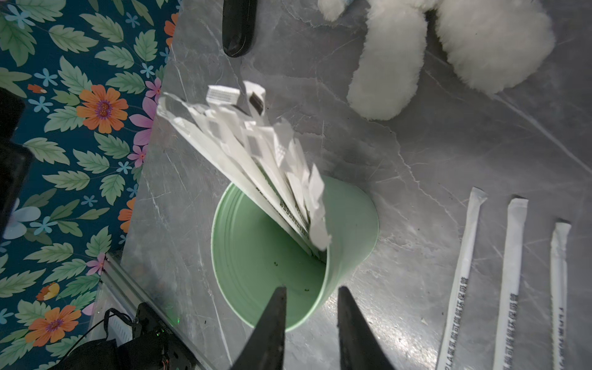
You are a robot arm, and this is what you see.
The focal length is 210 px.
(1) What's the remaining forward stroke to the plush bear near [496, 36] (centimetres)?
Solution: 14.5
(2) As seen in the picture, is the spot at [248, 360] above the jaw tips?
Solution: no
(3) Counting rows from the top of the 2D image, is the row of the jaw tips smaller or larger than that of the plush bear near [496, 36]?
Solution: larger
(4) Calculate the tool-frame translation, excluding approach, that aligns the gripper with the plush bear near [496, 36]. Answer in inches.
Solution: right: 6.2, then up: 4.4
